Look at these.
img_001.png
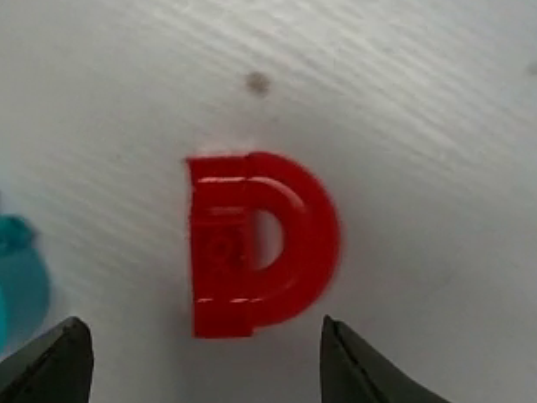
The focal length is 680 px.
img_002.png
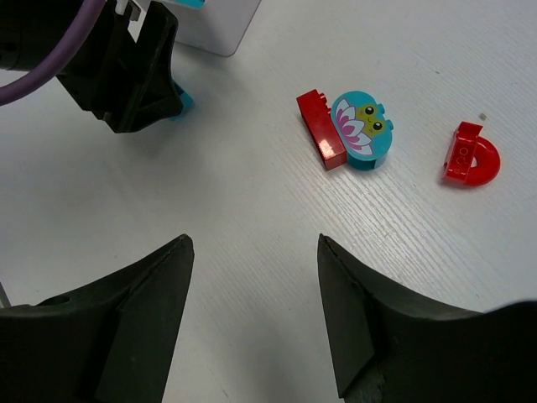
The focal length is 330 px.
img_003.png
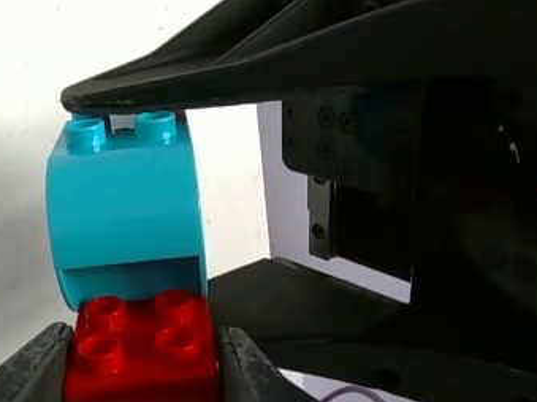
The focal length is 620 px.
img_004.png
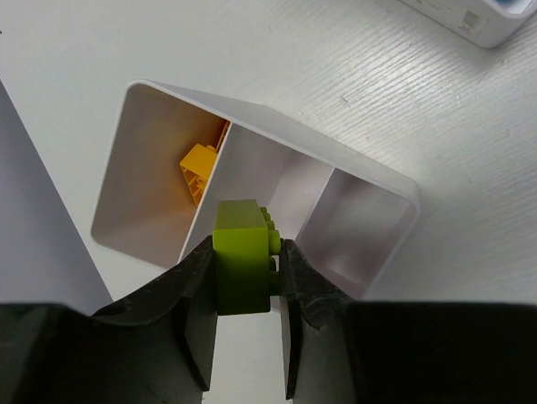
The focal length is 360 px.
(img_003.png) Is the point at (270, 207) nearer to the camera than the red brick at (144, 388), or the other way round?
The red brick at (144, 388).
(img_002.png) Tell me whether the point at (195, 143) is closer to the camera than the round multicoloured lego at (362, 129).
No.
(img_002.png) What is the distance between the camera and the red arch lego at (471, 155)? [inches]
Roughly 10.1 inches.
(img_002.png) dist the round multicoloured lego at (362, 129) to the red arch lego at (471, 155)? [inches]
Roughly 3.4 inches.
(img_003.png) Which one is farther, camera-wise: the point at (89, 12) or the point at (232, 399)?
The point at (89, 12).
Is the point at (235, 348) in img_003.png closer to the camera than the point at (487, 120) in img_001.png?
Yes.
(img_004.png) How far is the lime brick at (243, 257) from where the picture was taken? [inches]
Roughly 4.9 inches.
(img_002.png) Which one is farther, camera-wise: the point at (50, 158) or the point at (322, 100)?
The point at (50, 158).
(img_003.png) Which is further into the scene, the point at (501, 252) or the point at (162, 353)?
The point at (501, 252).
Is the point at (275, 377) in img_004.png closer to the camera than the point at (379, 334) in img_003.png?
No.
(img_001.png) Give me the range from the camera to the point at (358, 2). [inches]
Roughly 7.3 inches.
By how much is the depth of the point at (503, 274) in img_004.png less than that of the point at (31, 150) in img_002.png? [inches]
6.0 inches.
